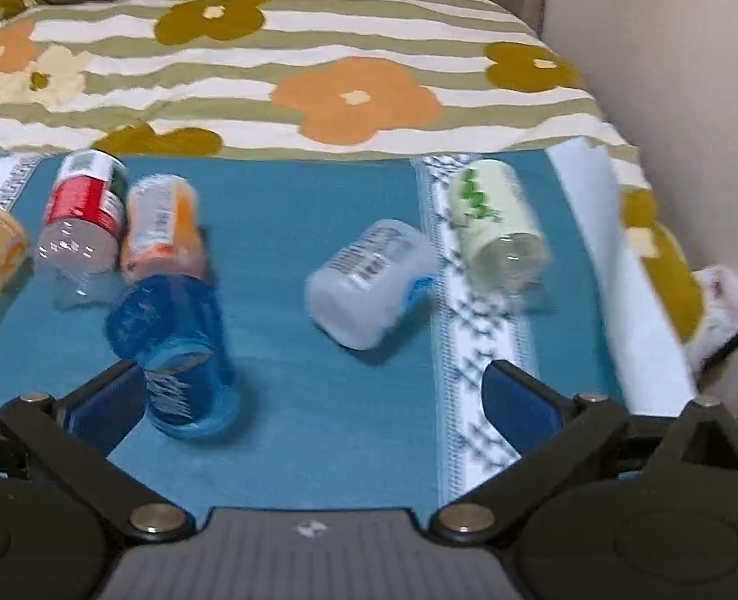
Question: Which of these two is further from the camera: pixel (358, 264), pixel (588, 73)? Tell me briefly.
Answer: Probably pixel (588, 73).

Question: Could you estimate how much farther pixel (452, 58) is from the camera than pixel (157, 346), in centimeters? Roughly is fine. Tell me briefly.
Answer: Estimated 70 centimetres.

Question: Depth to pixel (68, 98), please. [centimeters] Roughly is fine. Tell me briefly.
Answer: Maybe 85 centimetres.

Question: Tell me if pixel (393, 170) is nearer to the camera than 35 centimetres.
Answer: no

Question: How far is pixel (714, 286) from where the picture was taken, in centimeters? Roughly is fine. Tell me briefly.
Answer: Somewhere near 74 centimetres.

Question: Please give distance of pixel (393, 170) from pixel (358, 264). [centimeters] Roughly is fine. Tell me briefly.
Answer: Best guess: 18 centimetres.

